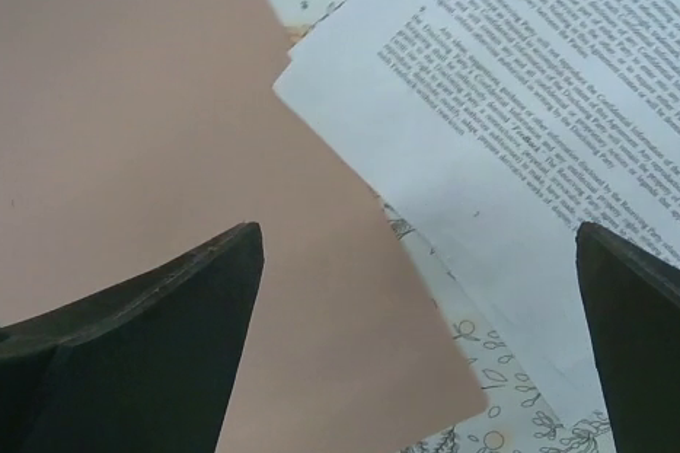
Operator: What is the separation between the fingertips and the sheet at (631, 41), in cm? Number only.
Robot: 14.7
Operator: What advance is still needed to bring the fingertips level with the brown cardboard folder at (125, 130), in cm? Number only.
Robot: 10.2
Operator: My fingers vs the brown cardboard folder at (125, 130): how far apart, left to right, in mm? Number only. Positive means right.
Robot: -139
